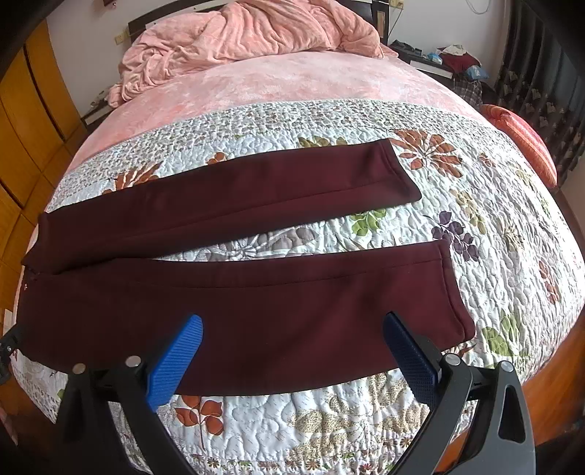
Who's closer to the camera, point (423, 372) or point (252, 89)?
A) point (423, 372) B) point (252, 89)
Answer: A
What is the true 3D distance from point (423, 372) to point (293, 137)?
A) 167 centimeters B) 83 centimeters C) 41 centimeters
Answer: C
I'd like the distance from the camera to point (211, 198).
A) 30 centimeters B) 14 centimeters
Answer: A
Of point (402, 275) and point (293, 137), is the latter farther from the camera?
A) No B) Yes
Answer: B
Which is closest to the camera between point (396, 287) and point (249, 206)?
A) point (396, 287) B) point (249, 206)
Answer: A
